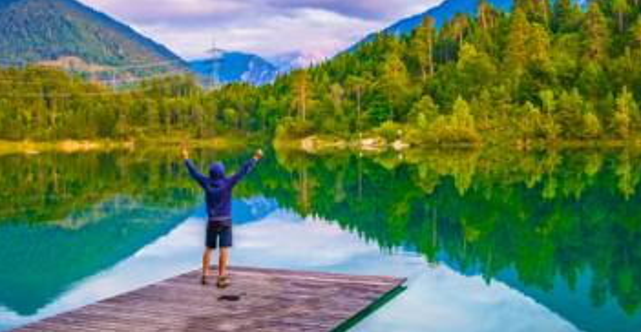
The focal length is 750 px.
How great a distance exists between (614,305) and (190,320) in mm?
10220

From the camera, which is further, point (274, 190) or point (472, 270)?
point (274, 190)

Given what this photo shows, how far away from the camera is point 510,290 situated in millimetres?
20431

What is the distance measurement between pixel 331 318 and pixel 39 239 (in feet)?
64.7

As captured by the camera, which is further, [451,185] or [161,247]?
[451,185]

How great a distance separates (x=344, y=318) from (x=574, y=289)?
776cm

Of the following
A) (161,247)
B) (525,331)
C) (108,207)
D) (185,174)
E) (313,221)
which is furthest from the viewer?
(185,174)

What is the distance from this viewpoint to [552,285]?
68.7 feet

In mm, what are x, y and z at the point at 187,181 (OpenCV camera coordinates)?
(-11242, 1286, 62616)

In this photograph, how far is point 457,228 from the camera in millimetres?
31660

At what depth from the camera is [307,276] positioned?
20.0m

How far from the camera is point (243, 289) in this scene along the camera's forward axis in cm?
1835

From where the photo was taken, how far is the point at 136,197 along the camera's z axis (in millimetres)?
49143

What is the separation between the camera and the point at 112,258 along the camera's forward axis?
2688 cm

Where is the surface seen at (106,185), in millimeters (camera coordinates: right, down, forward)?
(-17440, 1555, 60416)

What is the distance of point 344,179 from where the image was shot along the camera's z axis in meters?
61.3

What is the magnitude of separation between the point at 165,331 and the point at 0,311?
6.63 meters

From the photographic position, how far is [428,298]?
1955cm

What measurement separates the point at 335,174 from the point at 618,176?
945 inches

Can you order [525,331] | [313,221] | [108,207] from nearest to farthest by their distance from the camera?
[525,331]
[313,221]
[108,207]

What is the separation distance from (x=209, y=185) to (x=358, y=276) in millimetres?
5265

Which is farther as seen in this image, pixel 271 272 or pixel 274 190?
pixel 274 190

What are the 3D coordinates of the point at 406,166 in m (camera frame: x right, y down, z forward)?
(8.21, 0.05, 74.05)
